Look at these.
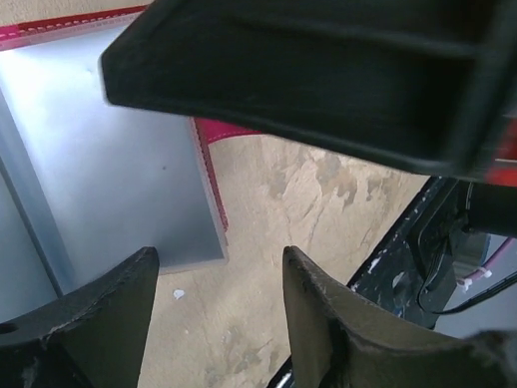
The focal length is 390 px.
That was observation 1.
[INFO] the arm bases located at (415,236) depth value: 32.4 cm
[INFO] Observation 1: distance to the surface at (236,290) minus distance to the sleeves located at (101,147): 7.8 cm
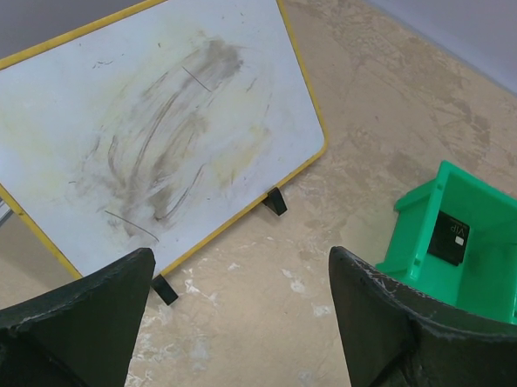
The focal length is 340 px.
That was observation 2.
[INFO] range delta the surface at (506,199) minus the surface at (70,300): 28.1 cm
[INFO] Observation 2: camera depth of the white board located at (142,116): 28.6 cm
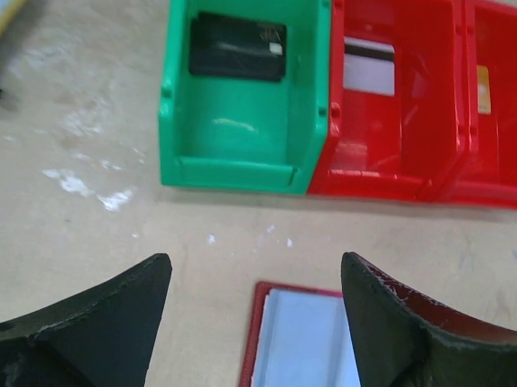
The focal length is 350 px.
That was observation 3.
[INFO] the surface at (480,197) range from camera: 32.5 cm
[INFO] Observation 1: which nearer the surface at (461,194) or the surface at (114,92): The surface at (114,92)
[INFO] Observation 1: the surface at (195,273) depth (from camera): 19.2 cm
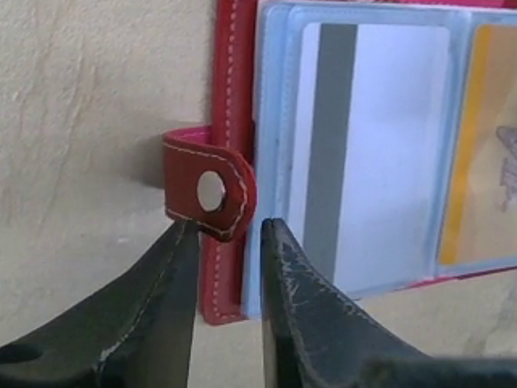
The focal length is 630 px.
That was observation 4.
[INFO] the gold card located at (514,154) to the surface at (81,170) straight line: 14.9 cm
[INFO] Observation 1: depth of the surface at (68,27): 13.5 cm
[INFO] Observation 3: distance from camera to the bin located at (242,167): 28.0 cm
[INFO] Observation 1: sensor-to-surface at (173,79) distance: 8.5 cm
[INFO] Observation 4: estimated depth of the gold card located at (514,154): 22.3 cm
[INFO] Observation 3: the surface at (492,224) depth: 36.7 cm
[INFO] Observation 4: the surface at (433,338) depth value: 25.0 cm
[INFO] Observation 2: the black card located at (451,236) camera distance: 42.0 cm
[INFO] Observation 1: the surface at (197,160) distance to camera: 14.4 cm
